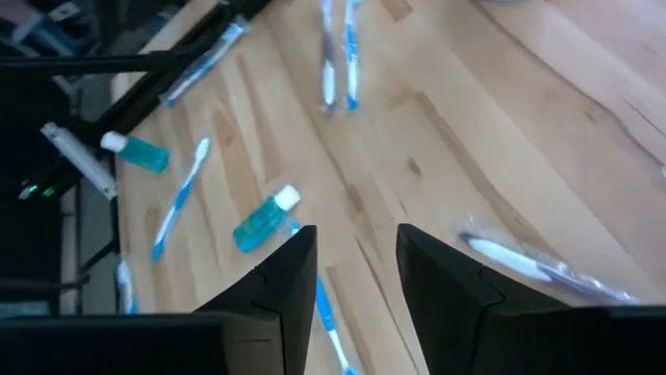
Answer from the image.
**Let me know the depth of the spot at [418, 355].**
10.9 in

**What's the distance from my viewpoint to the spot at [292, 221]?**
14.9 in

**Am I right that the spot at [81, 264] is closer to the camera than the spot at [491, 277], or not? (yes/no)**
no

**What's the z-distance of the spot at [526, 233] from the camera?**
10.4 in

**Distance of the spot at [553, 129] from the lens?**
10.9 in

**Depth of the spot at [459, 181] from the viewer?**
11.8 in

